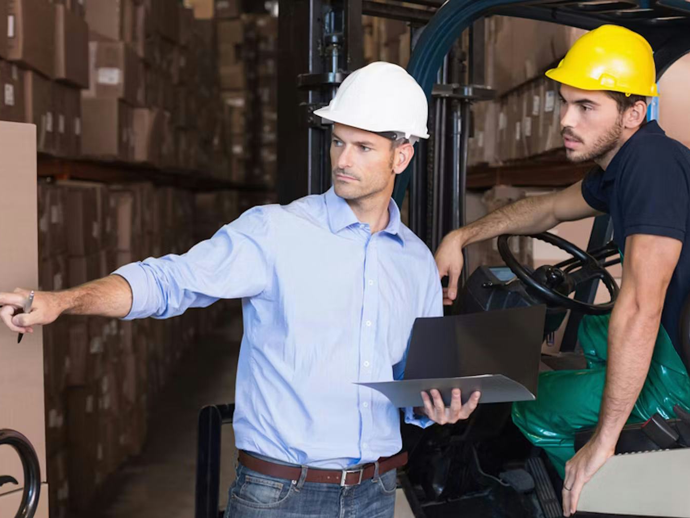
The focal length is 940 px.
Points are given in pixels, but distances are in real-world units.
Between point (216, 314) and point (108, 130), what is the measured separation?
6.18 meters

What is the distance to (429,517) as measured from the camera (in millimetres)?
2767

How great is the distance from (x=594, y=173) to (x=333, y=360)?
3.55 ft

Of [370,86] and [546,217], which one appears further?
[546,217]

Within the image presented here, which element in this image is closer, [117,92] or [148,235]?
[117,92]

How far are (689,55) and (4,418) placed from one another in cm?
283

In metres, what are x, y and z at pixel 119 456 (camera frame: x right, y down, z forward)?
(-1.37, 1.20, 5.78)

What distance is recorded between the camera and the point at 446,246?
107 inches

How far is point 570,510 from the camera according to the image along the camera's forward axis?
6.88 ft

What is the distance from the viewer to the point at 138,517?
5002 millimetres

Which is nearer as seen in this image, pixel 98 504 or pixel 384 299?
pixel 384 299

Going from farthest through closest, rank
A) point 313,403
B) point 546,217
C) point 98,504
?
point 98,504, point 546,217, point 313,403

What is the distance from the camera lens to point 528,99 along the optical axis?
460 centimetres

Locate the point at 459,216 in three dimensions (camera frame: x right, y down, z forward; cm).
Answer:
(41, -15, 334)

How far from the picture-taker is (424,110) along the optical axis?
7.01 feet

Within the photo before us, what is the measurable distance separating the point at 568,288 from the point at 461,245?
34 centimetres

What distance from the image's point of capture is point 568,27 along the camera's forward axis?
12.8 feet

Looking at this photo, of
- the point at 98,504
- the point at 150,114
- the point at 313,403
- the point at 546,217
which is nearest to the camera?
the point at 313,403

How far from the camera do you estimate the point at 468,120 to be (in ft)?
11.0

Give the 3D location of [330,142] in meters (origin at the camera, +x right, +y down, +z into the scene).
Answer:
(-0.05, -0.38, 3.09)

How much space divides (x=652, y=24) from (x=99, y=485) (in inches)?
158

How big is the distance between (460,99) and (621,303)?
4.78 ft

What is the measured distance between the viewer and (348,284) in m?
2.02
